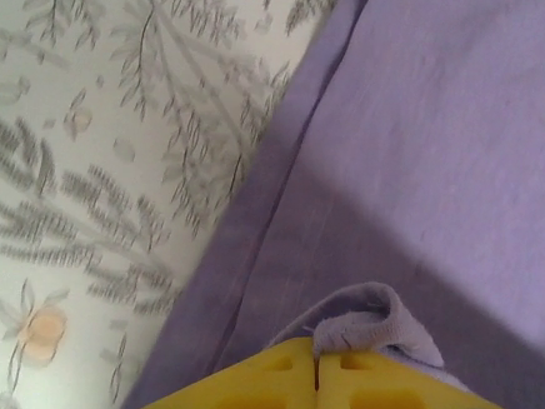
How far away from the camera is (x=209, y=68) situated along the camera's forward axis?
0.177 meters

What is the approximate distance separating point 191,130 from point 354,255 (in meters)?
0.079

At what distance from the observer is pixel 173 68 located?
0.173 metres

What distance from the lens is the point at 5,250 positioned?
0.158 m

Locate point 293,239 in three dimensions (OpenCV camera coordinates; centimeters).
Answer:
(0.8, 1.3, 18.6)

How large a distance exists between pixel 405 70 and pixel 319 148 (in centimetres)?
5.3

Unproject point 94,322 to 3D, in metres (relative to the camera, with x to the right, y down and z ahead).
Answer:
(-0.058, 0.038, 0.165)

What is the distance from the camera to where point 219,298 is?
0.178 meters

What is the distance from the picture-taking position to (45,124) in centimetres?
16.1

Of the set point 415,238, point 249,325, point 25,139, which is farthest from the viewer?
point 415,238

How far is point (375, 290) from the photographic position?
0.318 ft

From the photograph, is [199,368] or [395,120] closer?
[199,368]

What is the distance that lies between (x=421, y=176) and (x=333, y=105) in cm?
4.9

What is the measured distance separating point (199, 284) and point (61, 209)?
2.04 inches

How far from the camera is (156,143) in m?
0.171

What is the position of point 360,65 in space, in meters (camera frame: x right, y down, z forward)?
(0.036, -0.057, 0.194)

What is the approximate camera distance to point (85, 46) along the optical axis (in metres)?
0.165

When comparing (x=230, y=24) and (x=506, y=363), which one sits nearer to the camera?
(x=230, y=24)

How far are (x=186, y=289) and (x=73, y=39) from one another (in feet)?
0.304

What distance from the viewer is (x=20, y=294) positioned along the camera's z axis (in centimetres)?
15.9

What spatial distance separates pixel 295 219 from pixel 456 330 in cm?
8.9

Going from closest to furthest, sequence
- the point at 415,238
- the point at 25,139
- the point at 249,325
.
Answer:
the point at 25,139, the point at 249,325, the point at 415,238

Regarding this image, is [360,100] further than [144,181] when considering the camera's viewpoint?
Yes
